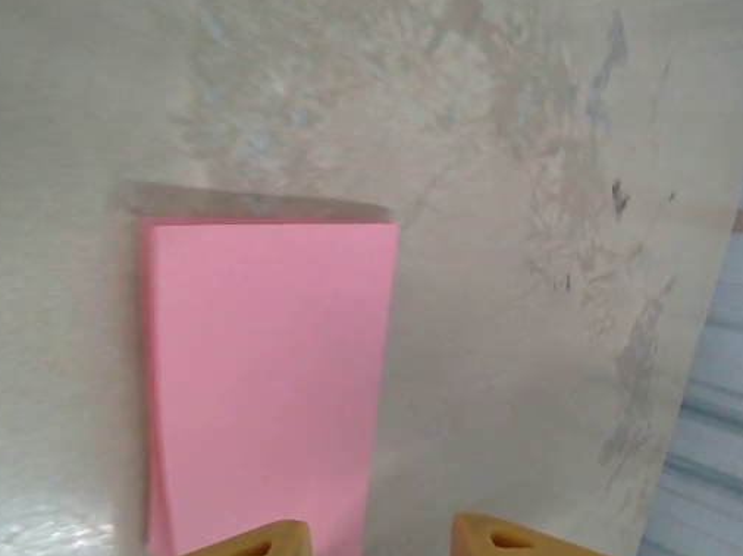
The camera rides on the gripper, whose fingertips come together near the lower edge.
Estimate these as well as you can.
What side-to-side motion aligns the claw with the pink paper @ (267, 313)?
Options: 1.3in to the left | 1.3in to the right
1.3in to the left
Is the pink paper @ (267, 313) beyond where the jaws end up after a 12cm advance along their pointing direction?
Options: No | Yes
No
